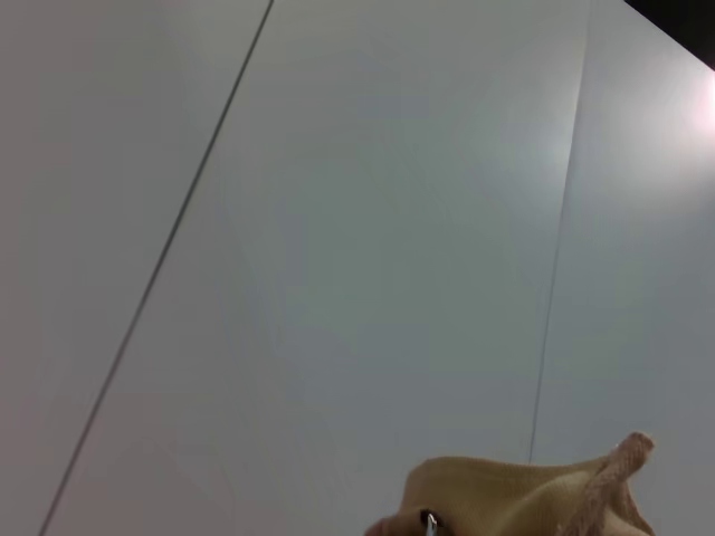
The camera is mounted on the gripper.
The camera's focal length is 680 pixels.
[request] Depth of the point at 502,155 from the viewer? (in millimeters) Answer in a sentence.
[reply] The point at 502,155 sits 703 millimeters from the camera.
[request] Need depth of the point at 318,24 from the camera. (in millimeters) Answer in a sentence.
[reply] Along the camera's viewing axis, the point at 318,24 is 620 millimeters out.
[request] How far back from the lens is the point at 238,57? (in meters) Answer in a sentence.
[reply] The camera sees the point at 238,57 at a depth of 0.568 meters.
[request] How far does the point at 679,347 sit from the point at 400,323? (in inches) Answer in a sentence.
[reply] The estimated distance from the point at 679,347 to the point at 400,323 is 14.0 inches.
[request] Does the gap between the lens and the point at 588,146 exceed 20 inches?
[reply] yes
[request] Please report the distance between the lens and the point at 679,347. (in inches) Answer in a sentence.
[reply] From the lens, the point at 679,347 is about 29.8 inches away.
